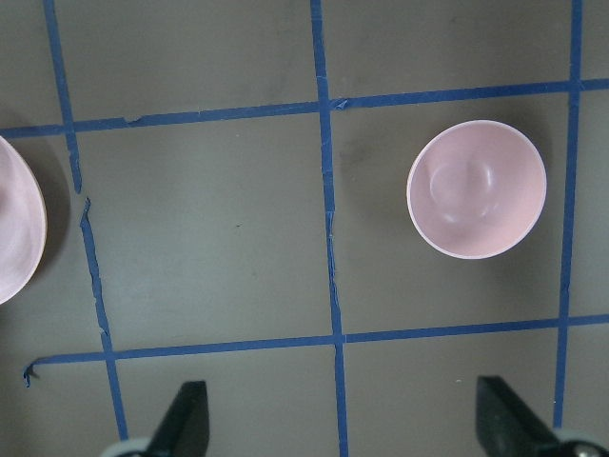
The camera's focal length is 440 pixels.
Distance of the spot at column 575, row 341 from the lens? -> 18.3 in
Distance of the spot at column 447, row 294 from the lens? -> 17.9 in
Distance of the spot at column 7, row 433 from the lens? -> 19.2 in
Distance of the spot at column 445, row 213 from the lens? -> 16.9 in
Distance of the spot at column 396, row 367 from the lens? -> 18.6 in
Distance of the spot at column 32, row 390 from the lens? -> 18.7 in
